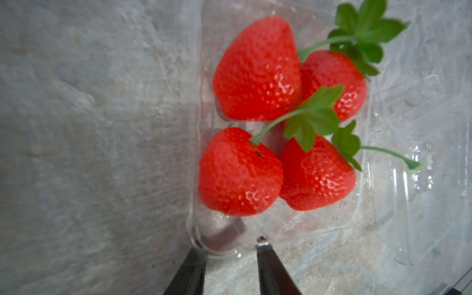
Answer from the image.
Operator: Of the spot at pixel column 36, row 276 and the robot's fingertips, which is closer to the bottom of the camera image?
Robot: The spot at pixel column 36, row 276
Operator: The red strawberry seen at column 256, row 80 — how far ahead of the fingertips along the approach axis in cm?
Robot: 1.4 centimetres
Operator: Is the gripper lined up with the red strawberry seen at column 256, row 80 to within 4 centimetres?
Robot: No
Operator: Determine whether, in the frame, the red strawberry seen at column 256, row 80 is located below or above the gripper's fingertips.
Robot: Above
